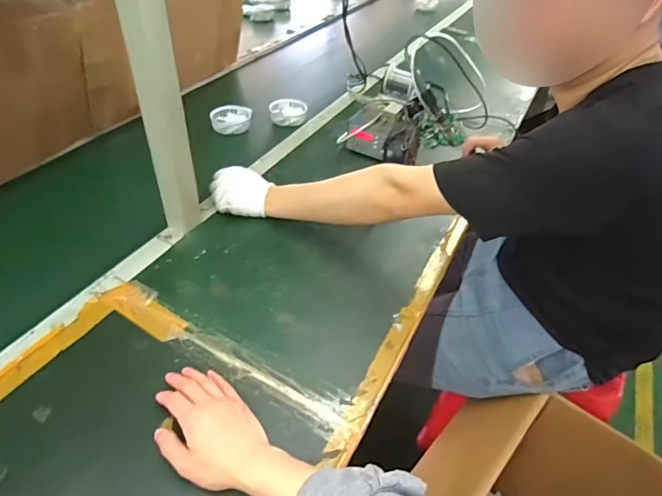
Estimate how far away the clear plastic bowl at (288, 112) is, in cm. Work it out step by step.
Endpoints: (268, 109), (308, 109)
Actual size ≈ 9.6 cm
Size in pixels = 308 − 268 = 40 px
Focal length ≈ 450 px
Depth = focal length × actual size / size in pixels = 450 × 9.6 / 40 = 108.0 cm
